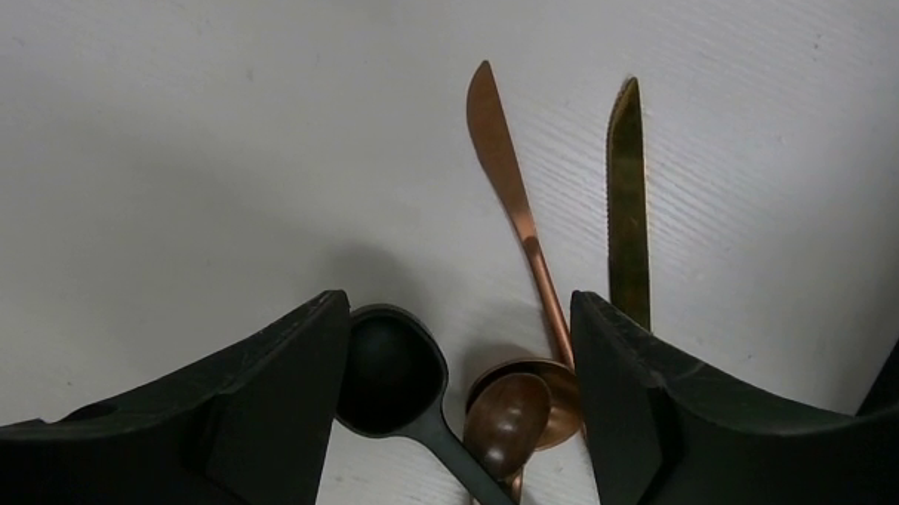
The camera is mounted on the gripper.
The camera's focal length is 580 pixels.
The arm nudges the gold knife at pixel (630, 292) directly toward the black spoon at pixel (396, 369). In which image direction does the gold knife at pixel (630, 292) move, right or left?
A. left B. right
A
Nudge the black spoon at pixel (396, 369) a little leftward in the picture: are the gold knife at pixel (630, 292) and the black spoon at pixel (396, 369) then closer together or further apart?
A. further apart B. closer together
A
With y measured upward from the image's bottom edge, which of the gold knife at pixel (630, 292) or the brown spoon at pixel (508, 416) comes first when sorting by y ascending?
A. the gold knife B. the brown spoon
B
